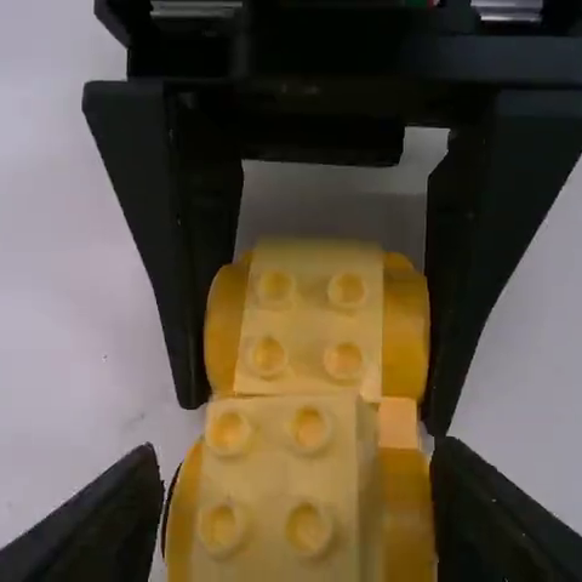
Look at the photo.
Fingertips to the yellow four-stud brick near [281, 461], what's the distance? That's about 0.9 cm.
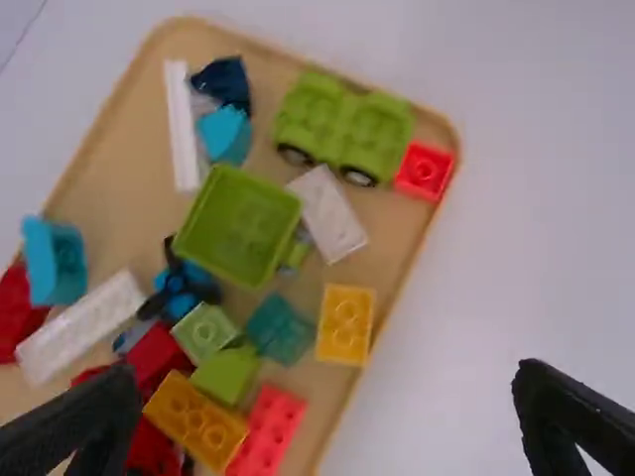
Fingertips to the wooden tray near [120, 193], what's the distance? That's about 27.1 cm.
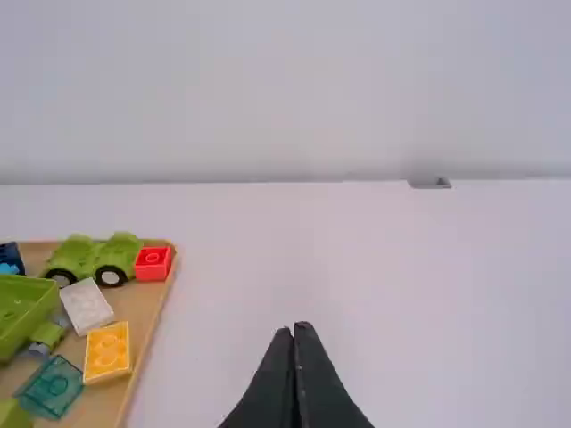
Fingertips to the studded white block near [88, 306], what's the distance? That's about 30.2 cm.
